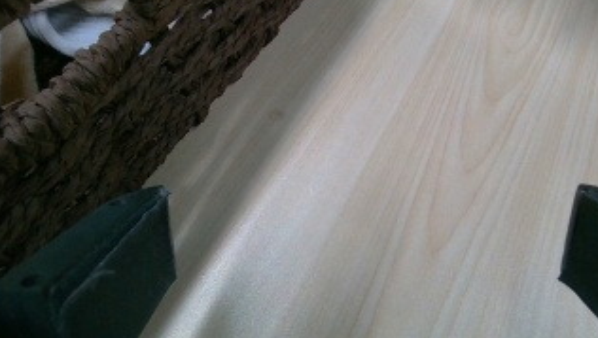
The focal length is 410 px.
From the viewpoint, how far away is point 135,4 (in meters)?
0.11

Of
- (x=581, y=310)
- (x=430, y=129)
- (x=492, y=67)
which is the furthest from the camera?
(x=492, y=67)

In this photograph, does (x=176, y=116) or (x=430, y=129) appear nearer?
(x=176, y=116)

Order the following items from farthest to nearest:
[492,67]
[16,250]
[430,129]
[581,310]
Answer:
[492,67] > [430,129] > [581,310] > [16,250]

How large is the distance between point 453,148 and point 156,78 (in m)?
0.12

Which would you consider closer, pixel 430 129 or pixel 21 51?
pixel 21 51

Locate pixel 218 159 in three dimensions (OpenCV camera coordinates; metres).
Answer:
(-0.030, -0.004, 0.158)

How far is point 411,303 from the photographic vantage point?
0.449 feet

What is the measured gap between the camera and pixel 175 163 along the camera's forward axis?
6.10 inches

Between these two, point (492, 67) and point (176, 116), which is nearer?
point (176, 116)

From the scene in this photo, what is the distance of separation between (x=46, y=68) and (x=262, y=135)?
8.5 centimetres

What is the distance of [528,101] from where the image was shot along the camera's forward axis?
7.36 inches

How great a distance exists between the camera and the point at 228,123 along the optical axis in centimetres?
16.6

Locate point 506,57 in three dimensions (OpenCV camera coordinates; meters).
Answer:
(0.104, -0.056, 0.200)

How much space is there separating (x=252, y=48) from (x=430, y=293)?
120 mm

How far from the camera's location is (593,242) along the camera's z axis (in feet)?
0.26

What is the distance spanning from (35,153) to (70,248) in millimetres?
41

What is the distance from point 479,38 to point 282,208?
0.455 ft

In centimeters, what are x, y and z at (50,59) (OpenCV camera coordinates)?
(-9.5, -4.2, 16.4)

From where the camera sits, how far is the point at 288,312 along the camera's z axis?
0.13m

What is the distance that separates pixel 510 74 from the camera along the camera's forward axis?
194 mm

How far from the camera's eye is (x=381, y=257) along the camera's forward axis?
0.472 ft
